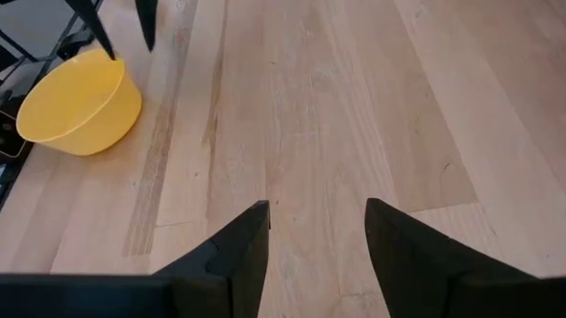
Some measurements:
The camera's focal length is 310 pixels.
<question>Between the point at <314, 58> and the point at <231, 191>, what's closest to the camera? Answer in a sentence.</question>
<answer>Measured from the camera, the closer of the point at <314, 58> and the point at <231, 191> is the point at <231, 191>.</answer>
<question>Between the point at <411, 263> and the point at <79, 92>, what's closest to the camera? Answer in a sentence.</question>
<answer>Measured from the camera, the closer of the point at <411, 263> and the point at <79, 92> is the point at <411, 263>.</answer>
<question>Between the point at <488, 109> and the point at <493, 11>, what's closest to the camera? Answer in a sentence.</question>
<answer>Measured from the camera, the closer of the point at <488, 109> and the point at <493, 11> is the point at <488, 109>.</answer>
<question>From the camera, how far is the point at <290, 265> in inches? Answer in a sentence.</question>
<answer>Judging by eye, the point at <290, 265> is 8.1 inches from the camera.</answer>
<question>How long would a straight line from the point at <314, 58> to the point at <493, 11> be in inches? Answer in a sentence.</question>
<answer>The direct distance between the point at <314, 58> and the point at <493, 11> works out to 6.4 inches.</answer>
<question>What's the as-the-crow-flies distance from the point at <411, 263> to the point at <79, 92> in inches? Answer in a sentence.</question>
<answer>The distance separating the point at <411, 263> and the point at <79, 92> is roughly 15.4 inches.</answer>
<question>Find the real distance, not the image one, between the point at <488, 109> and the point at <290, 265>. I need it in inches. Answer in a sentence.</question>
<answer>As the crow flies, the point at <488, 109> to the point at <290, 265> is 7.1 inches.</answer>
